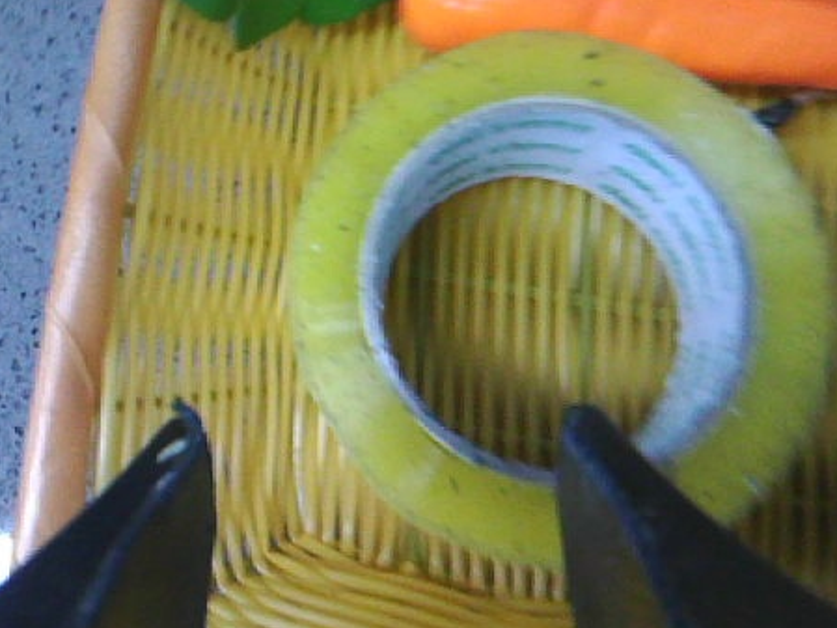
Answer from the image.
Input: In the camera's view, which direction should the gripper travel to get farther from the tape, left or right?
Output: left
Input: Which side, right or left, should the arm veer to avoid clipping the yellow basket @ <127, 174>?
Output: right
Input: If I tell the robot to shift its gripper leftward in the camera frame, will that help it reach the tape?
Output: no
